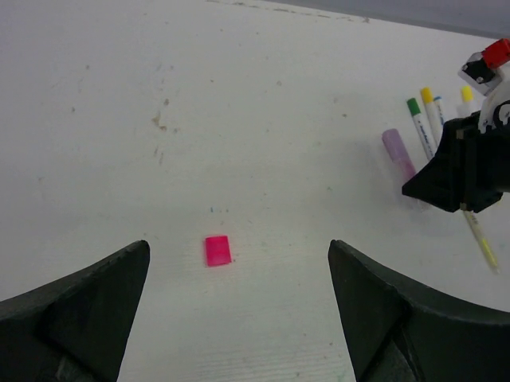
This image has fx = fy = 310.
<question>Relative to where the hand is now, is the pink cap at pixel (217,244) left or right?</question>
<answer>left</answer>
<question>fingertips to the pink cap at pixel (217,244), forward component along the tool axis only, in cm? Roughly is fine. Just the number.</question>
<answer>10</answer>
